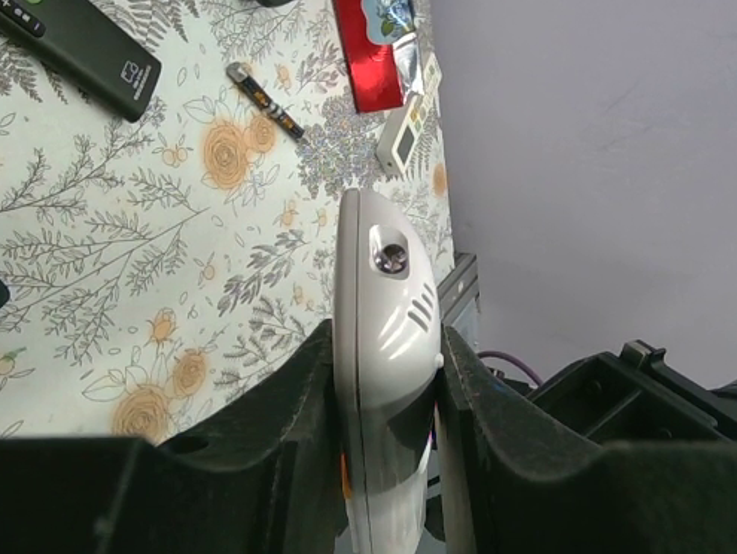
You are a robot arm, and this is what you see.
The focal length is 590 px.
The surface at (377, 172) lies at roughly 56.5 cm from the camera.
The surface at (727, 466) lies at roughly 3.2 cm from the camera.
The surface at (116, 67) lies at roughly 29.4 cm from the camera.
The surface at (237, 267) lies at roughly 40.2 cm from the camera.
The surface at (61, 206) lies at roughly 28.9 cm from the camera.
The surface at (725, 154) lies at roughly 61.0 cm from the camera.
